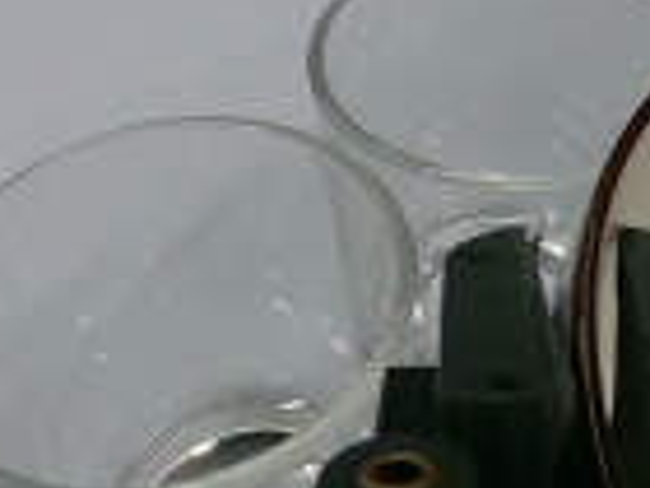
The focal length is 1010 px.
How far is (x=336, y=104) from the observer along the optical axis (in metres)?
0.176

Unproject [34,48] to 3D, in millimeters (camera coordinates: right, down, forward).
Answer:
(-91, -63, 343)

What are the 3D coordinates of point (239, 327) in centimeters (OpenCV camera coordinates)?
(-1.6, 1.7, 21.0)

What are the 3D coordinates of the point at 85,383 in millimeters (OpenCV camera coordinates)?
(-41, 25, 187)

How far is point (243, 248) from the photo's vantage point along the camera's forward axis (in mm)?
194

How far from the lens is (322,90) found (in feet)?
0.588

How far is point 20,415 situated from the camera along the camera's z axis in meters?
0.167

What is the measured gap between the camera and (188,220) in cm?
18.6

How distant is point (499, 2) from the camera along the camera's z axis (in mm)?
212

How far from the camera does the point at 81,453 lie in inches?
7.44

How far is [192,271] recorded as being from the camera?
0.636ft

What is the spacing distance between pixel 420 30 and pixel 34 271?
9.0cm

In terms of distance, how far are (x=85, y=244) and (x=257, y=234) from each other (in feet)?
0.100

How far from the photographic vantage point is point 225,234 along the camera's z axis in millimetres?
190

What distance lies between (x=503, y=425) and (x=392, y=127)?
0.140 meters
